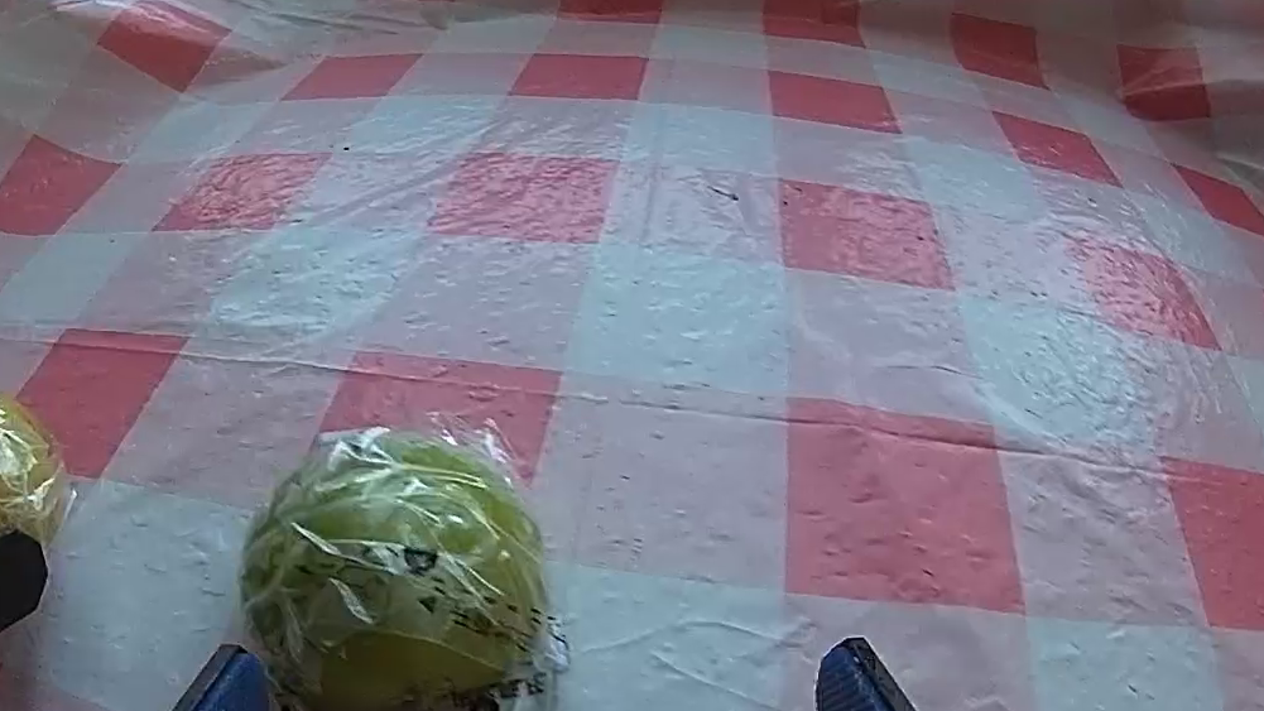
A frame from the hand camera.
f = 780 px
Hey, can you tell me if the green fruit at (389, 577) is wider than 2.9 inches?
No.
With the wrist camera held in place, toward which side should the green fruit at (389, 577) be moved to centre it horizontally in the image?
Right.
